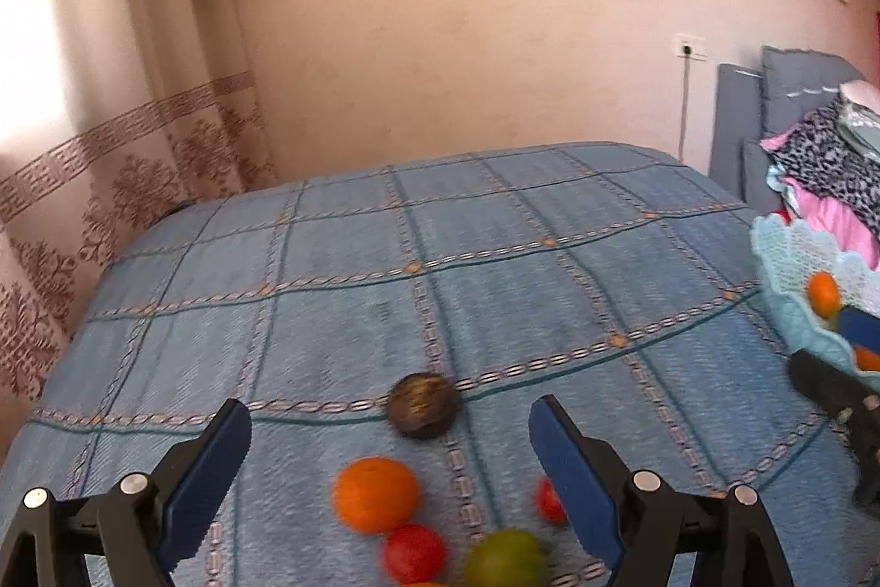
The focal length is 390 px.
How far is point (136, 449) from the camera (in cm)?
20.2
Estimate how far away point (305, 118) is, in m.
1.08
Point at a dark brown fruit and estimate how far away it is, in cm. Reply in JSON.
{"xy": [423, 405], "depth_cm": 19.5}
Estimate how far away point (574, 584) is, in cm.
12.3
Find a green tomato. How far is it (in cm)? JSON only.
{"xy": [505, 566], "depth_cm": 11.8}
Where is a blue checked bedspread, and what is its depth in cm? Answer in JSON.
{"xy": [521, 230], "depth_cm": 35.4}
